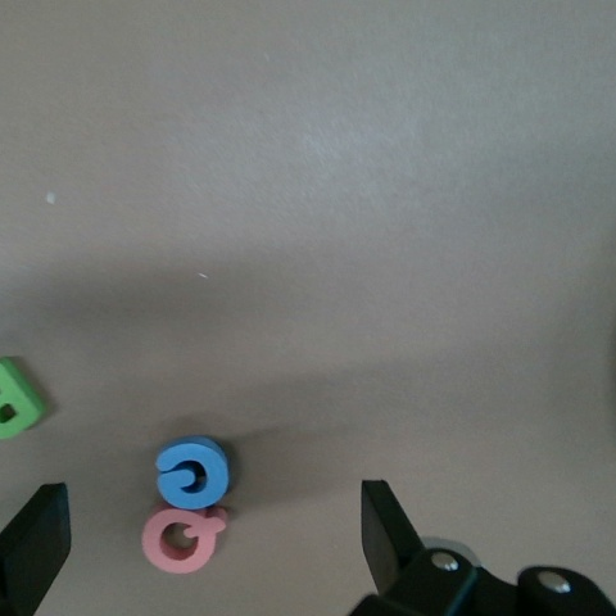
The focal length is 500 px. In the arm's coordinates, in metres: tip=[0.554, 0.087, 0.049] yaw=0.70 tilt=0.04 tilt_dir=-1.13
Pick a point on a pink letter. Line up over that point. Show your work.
Pink letter: at (203, 522)
Going straight down, the gripper lands at: (223, 425)
Error right in the picture ≈ -0.010 m
Error up in the picture ≈ -0.043 m
Picture right, in the arm's axes = (cos(yaw), sin(yaw)) = (cos(0.70), sin(0.70)) = (0.765, 0.644)
Picture up, in the arm's axes = (-sin(yaw), cos(yaw)) = (-0.644, 0.765)
Move = error right × picture right + error up × picture up = -0.010 × (0.765, 0.644) + (-0.043) × (-0.644, 0.765) = (0.020, -0.039) m
New position = tip + move = (0.554, 0.087) + (0.020, -0.039) = (0.574, 0.048) m
Length of the move = √(0.020² + (-0.039)²) = 0.044 m
Already lined up (within 0.02 m)? 0.044 ≥ 0.02, so no
